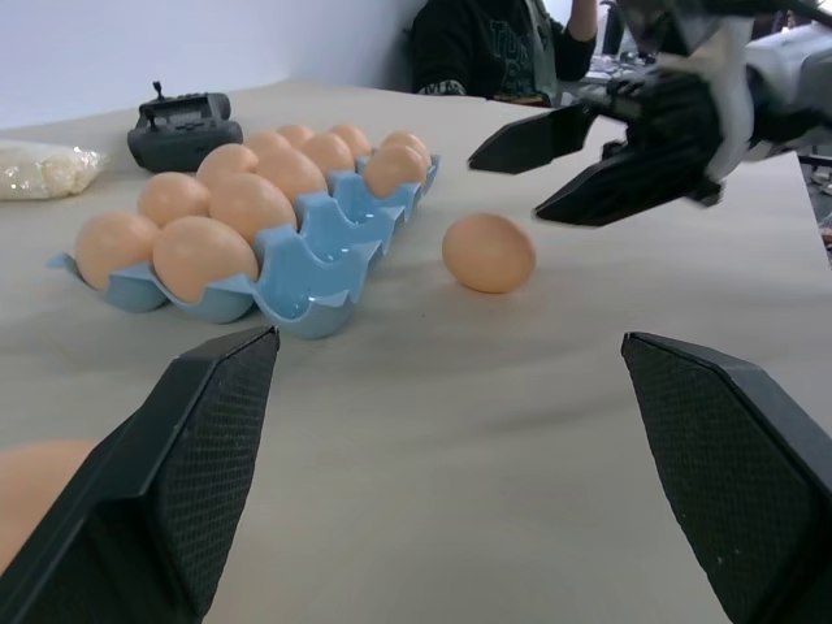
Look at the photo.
[request] Do you know how wide the egg near (x=489, y=256) is?
[1] 0.102m
[2] 0.022m
[3] 0.047m
[4] 0.010m
[reply] [3] 0.047m
